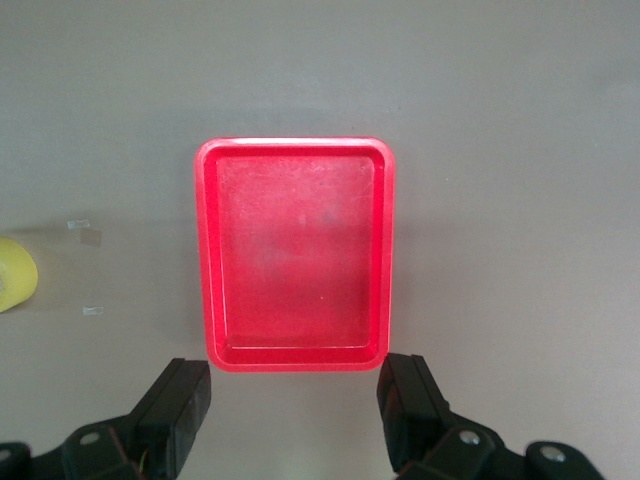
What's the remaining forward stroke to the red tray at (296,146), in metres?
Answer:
Around 0.360 metres
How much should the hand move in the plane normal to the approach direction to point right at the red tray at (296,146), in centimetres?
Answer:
2.0 centimetres to the left, 14.3 centimetres up
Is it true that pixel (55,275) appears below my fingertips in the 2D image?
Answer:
No
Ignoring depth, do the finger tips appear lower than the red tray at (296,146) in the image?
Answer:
Yes
